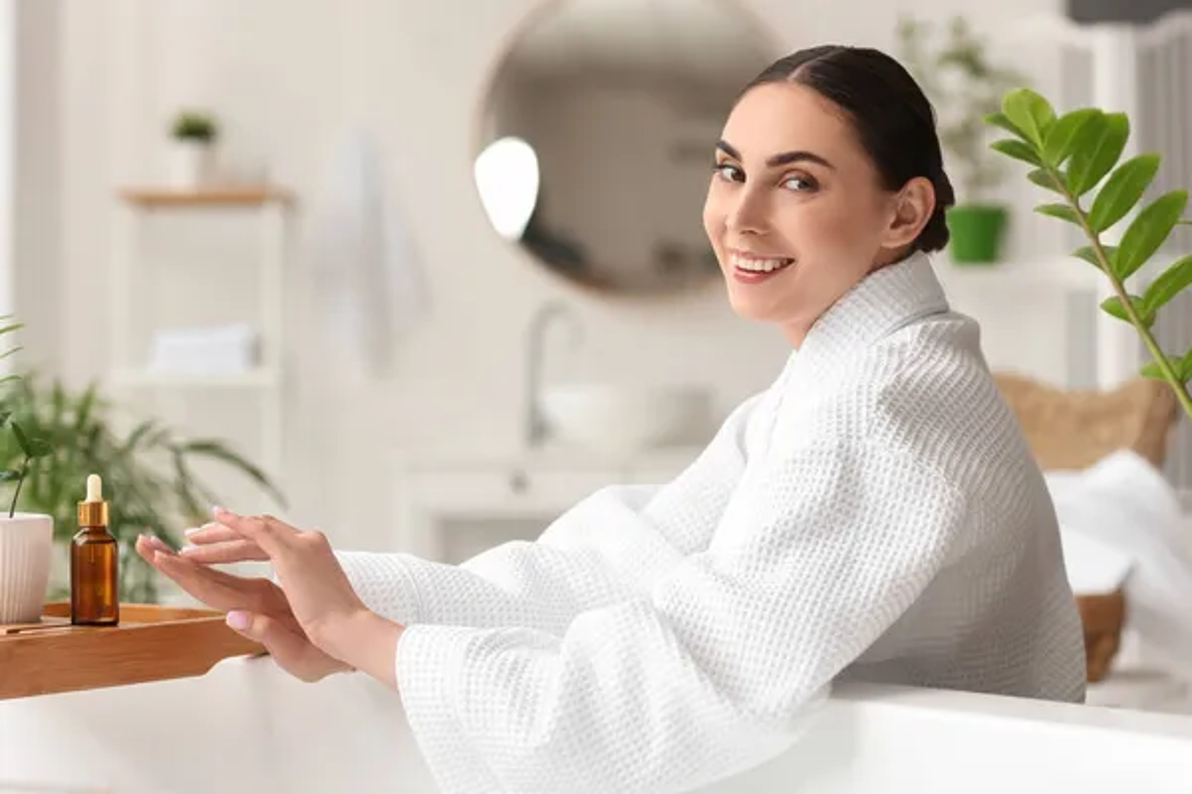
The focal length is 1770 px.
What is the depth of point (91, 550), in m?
1.36
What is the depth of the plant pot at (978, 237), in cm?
397.3
